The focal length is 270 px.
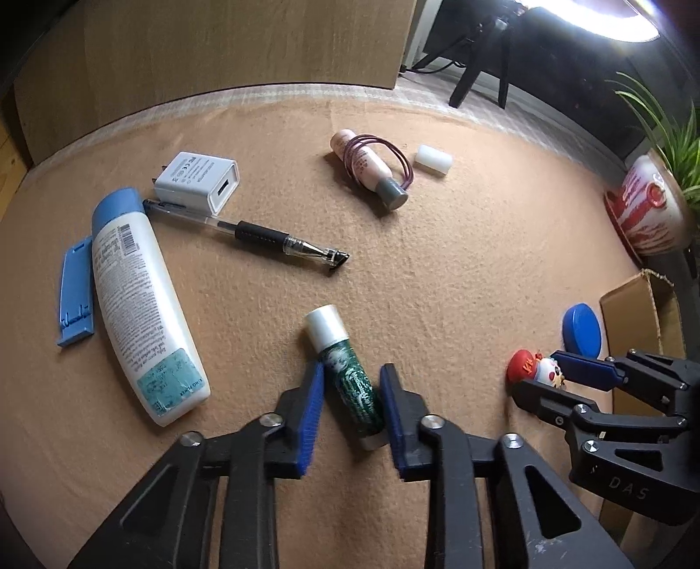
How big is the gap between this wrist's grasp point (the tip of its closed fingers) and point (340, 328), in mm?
20

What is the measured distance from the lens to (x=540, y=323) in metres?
0.166

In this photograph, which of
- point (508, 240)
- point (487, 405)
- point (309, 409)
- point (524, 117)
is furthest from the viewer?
point (524, 117)

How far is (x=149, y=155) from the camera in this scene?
0.169 m

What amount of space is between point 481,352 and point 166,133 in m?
0.326

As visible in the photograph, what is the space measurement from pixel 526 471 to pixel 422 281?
12.4 centimetres

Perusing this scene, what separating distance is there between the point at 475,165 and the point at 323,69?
20.2cm

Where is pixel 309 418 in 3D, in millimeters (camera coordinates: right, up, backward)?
(-14, -42, -87)

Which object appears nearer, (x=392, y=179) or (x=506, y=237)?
(x=392, y=179)

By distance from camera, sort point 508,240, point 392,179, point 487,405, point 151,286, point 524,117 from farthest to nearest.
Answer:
point 524,117, point 508,240, point 392,179, point 487,405, point 151,286

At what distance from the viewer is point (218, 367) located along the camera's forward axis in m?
0.126

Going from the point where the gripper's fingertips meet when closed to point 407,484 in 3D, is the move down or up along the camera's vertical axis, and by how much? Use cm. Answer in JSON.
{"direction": "down", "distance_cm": 6.6}

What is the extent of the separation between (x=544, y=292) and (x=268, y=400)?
8.36 inches

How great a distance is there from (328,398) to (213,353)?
0.065 meters

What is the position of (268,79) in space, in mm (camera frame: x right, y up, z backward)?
(-95, 252, -227)

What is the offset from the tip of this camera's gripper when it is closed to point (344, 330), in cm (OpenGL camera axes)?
(-0.2, 1.7, -1.3)

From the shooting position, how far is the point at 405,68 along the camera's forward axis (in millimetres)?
280

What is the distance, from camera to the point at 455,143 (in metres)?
0.226

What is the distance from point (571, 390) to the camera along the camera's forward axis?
5.88 inches

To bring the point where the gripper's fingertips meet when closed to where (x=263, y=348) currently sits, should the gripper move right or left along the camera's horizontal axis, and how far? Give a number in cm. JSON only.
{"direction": "left", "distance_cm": 4.5}

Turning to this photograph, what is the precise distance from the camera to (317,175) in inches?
7.08

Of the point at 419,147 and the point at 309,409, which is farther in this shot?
the point at 419,147

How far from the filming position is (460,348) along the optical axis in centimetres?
15.0

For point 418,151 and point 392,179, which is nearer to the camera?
point 392,179

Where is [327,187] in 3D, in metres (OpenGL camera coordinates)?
(-0.016, 0.077, -0.177)

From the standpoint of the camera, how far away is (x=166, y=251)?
0.467ft

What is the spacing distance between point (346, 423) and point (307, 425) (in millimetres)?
50
